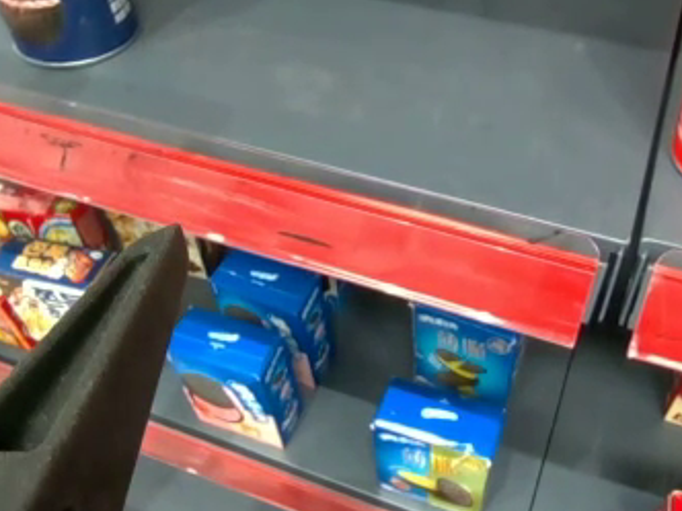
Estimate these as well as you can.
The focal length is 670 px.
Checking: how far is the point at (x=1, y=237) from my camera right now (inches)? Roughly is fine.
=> It's roughly 30 inches from the lens.
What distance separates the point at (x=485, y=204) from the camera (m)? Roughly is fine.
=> 0.29 meters.
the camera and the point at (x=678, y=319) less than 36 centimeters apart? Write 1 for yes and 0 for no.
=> 1
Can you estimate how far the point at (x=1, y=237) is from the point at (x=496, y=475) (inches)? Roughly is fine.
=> I get 23 inches.
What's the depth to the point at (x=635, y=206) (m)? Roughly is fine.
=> Close to 0.27 meters.
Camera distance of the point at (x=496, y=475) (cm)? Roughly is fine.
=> Depth: 60 centimeters.
